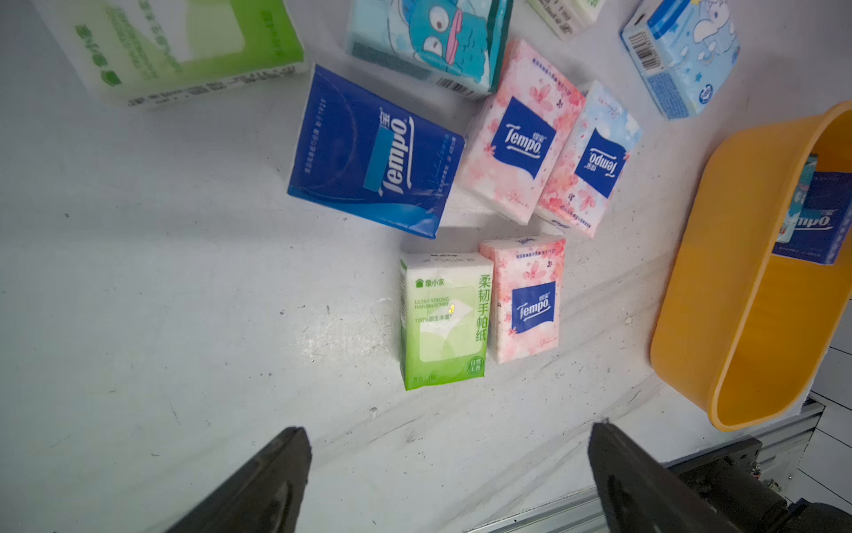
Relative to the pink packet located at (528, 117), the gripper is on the left.
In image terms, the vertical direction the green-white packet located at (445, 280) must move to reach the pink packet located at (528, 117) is up.
